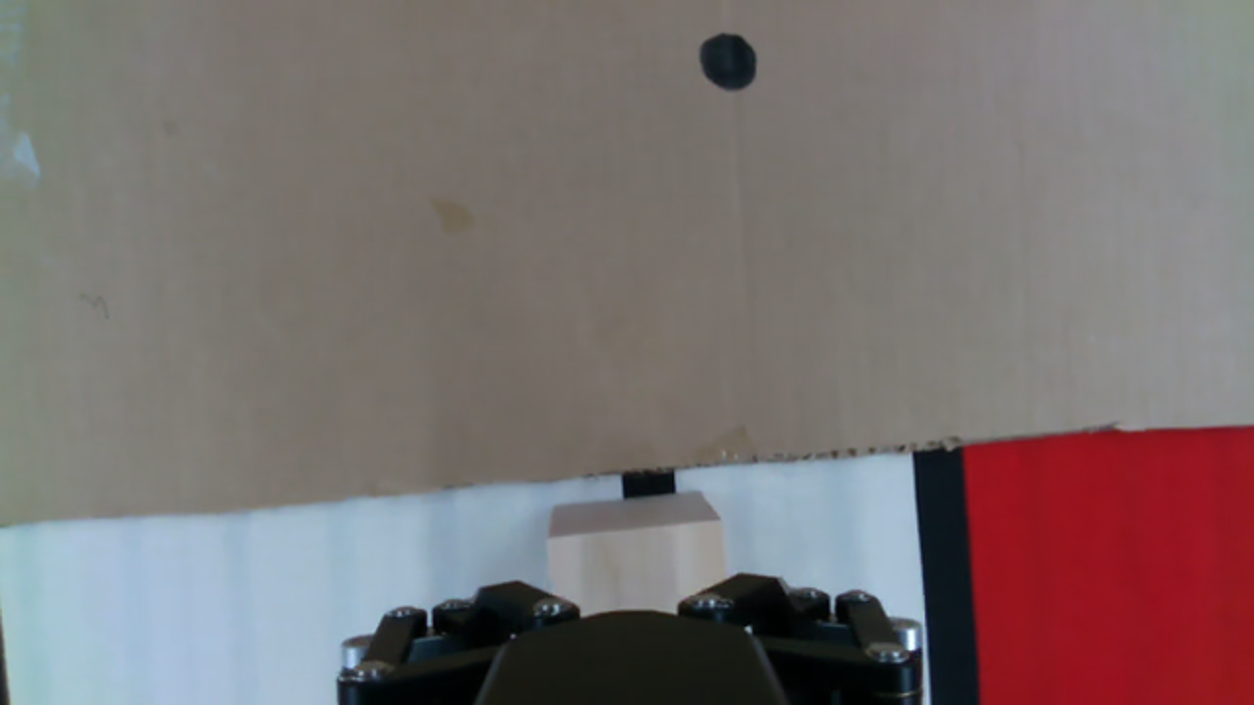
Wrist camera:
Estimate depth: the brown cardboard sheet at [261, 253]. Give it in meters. Around 0.339 m.
